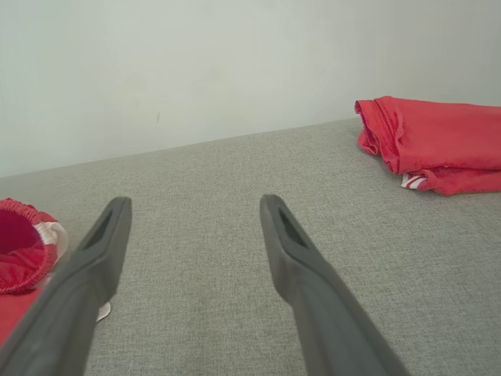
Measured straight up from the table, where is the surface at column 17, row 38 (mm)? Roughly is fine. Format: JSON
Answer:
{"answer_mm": 143}
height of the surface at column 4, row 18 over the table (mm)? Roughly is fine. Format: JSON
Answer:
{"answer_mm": 176}
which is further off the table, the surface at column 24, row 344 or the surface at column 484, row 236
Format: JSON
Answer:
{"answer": "surface at column 24, row 344"}
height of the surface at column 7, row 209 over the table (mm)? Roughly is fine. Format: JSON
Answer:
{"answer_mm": 74}
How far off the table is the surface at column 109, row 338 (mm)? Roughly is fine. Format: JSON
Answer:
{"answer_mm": 0}
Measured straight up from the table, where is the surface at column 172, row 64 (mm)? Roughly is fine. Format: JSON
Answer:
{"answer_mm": 57}
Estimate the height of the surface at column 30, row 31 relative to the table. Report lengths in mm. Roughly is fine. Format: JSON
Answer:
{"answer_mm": 148}
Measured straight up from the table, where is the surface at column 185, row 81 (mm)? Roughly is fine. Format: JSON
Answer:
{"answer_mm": 26}
